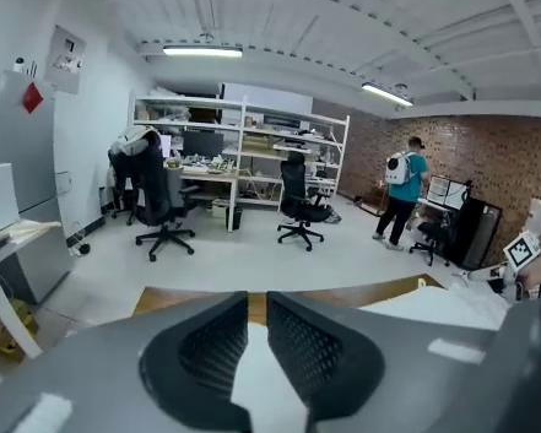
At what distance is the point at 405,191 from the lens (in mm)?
1789

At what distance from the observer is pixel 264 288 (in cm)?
114.0

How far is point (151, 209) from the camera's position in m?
1.03

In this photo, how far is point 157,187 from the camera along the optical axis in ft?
3.39

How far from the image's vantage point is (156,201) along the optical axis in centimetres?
104.9

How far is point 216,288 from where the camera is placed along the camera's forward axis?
3.498 feet

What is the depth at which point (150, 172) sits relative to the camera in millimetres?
977
